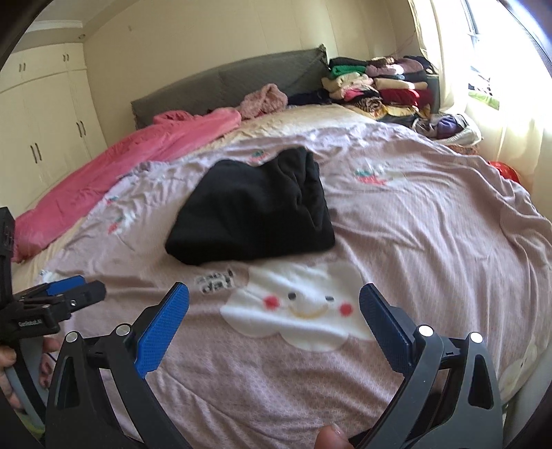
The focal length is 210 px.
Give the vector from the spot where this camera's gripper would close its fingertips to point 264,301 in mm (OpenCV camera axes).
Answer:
(-10, 32, 57)

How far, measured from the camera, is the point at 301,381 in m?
0.129

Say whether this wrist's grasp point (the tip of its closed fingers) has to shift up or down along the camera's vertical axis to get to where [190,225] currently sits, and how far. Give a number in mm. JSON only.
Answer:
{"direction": "up", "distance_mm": 38}

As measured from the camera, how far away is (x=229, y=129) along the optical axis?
112.7 cm

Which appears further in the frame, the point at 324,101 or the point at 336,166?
the point at 324,101

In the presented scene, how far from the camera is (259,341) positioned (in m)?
0.160

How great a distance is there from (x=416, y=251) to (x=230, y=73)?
87.42 inches

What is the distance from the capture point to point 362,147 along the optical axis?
45.0 cm

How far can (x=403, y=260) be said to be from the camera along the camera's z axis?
180 mm

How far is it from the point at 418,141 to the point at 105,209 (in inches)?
37.03

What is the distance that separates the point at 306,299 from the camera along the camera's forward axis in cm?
17.9

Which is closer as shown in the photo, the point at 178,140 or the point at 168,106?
the point at 178,140

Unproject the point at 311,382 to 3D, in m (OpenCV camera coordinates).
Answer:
(0.028, 0.117, 0.128)

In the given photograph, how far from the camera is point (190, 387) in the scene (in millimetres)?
131

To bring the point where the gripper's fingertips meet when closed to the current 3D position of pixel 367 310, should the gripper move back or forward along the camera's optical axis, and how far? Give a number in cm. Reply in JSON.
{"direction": "back", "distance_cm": 3.6}

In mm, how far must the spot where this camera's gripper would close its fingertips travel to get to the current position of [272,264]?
88

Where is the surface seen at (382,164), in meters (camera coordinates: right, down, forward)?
(0.214, -0.123, 0.368)

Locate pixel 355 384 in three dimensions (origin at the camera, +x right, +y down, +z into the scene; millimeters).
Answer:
(60, 117, 116)

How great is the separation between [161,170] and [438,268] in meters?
0.823

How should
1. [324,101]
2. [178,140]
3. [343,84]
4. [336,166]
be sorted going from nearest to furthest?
[336,166] < [178,140] < [343,84] < [324,101]

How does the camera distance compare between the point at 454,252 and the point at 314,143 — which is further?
the point at 314,143

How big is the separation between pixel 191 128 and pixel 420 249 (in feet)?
3.729

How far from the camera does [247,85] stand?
1718 mm

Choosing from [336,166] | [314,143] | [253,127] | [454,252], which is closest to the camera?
[454,252]

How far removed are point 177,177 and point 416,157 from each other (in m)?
0.601

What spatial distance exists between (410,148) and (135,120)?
2615 mm

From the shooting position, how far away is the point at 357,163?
38.3 cm
